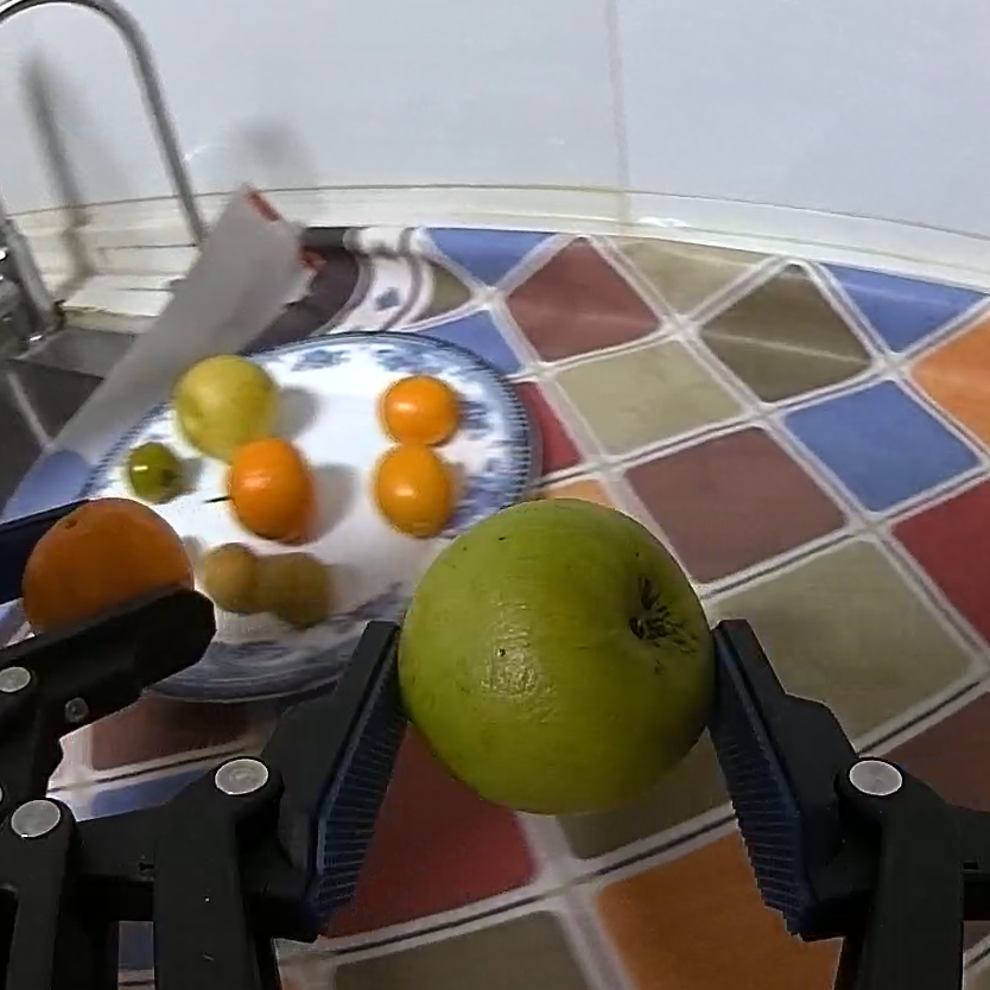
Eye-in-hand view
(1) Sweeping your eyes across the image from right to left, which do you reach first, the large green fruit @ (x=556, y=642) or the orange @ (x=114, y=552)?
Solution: the large green fruit
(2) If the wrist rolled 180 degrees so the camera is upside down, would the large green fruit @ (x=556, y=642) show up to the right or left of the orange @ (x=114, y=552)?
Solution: left
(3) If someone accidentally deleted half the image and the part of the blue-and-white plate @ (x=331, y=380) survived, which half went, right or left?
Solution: right
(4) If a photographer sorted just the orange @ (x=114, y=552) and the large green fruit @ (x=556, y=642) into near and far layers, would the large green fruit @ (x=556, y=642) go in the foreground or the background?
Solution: the foreground
